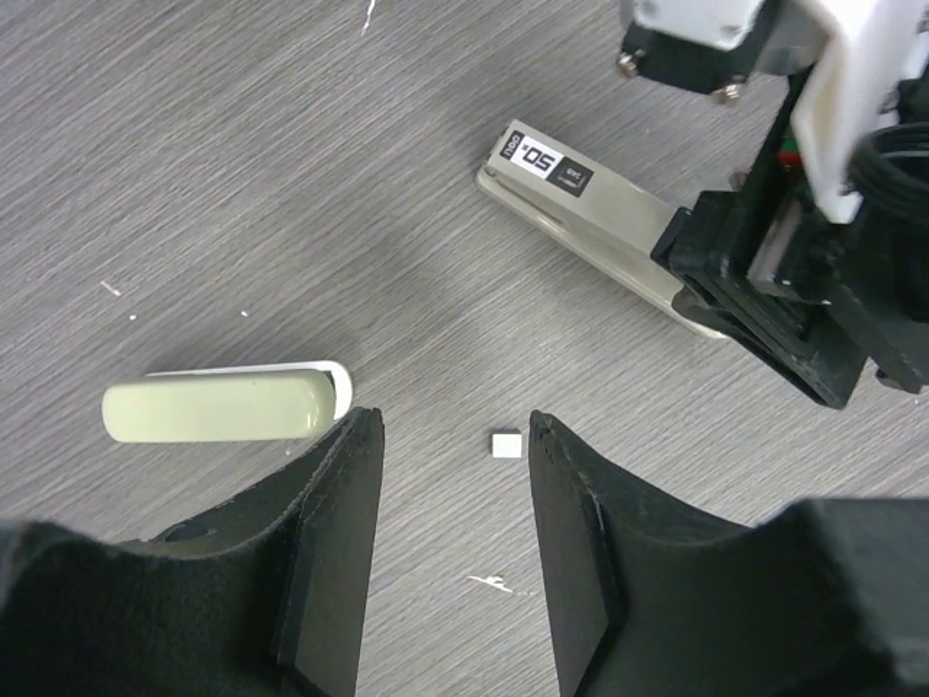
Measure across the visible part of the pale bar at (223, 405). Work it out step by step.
Physical size ≈ 10.9 cm
Opposite edges: (102, 414), (352, 396)
Size in the image = √((352 - 102)² + (414 - 396)²) = 251 px
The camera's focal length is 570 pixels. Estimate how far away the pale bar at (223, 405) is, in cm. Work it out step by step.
Depth = focal length × physical size / size in the image = 570 × 10.9 / 251 = 24.8 cm
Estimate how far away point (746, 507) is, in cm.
29.7
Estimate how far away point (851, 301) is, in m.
0.133
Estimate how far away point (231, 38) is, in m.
0.271
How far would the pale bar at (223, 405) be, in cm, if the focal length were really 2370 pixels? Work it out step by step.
Depth = focal length × physical size / size in the image = 2370 × 10.9 / 251 = 102.9 cm
